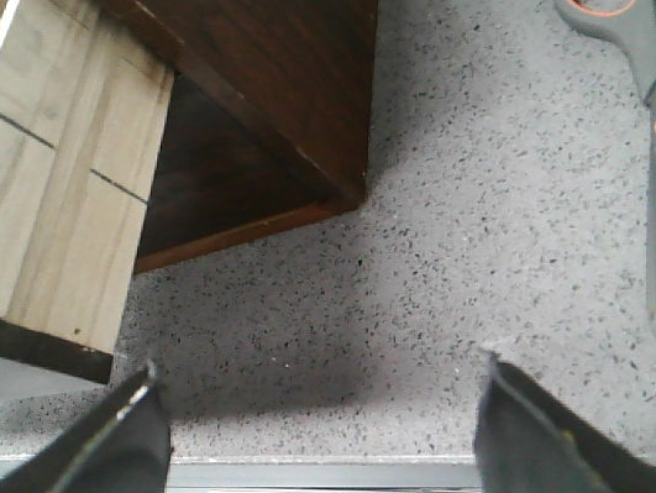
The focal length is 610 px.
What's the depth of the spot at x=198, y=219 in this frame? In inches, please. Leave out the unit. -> 12.9
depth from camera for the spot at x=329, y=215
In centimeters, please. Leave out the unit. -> 31.4
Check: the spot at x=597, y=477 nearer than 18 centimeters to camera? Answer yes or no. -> Yes
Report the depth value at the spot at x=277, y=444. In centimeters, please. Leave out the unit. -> 27.4
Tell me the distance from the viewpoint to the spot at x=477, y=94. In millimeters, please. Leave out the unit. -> 300
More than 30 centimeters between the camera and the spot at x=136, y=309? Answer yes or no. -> Yes
